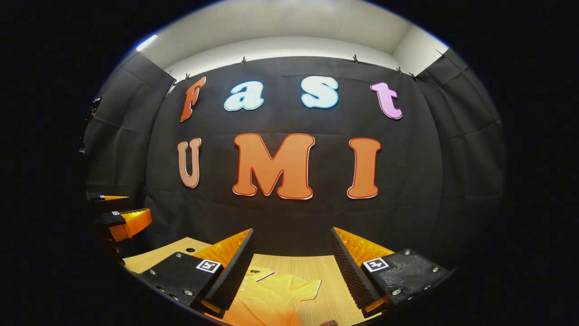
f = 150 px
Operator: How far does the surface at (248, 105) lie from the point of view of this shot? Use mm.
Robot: about 623 millimeters
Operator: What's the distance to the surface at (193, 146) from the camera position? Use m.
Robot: about 0.615 meters
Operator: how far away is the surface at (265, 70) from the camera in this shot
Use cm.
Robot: about 63.3 centimeters
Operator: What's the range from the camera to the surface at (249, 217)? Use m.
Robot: about 0.603 meters
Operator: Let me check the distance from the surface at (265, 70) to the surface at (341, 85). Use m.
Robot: about 0.422 meters
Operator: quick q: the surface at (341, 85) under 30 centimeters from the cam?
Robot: nope
